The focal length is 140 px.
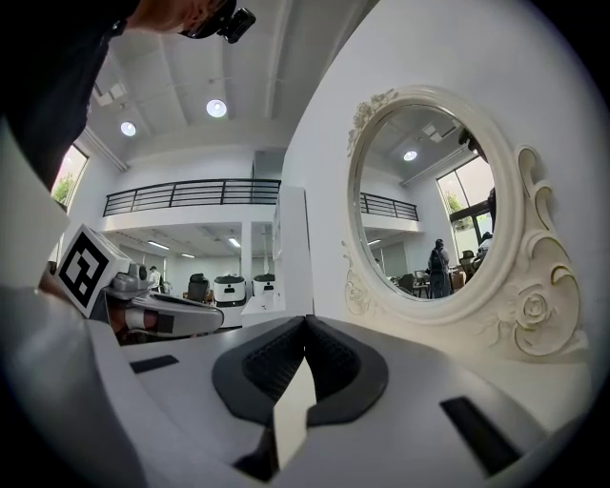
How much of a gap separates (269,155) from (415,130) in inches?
192.29

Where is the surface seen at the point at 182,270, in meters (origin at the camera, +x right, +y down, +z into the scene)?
(-5.437, 1.095, 5.160)

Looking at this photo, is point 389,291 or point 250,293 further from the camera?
point 250,293

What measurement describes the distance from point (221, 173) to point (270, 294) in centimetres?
349.3

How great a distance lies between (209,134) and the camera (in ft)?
10.441

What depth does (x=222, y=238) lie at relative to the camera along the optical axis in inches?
169.85

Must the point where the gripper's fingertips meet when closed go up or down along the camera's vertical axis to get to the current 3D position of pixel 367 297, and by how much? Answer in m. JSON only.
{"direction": "down", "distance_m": 0.125}

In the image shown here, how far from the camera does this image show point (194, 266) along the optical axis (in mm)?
5313

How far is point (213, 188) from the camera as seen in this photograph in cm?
319.0

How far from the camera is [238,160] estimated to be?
3.625 meters

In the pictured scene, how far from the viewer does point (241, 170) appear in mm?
3605

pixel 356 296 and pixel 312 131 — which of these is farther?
pixel 312 131

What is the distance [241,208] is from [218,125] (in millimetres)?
2881

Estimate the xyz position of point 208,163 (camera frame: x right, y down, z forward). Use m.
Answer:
(-2.822, -2.360, 3.362)

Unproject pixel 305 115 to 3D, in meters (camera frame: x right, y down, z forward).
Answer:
(-0.009, -1.400, 1.251)

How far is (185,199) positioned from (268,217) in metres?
2.257

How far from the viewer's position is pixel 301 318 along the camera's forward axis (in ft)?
0.337

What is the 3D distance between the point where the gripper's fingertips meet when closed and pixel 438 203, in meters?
0.373

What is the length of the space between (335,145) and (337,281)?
27.14 inches

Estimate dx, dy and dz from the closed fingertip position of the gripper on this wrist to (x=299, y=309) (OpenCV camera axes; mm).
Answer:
(-47, 479, 1033)

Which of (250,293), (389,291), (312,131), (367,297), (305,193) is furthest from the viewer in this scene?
(250,293)

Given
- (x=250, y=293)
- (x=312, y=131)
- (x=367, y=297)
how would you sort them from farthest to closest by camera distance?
(x=250, y=293) → (x=312, y=131) → (x=367, y=297)

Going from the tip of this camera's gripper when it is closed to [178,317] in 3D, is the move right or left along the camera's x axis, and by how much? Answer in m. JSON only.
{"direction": "left", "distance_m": 0.116}

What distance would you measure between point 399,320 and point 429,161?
414 millimetres

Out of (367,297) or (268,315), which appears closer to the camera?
(367,297)

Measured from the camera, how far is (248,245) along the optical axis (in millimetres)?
3078

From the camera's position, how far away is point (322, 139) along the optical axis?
814 mm
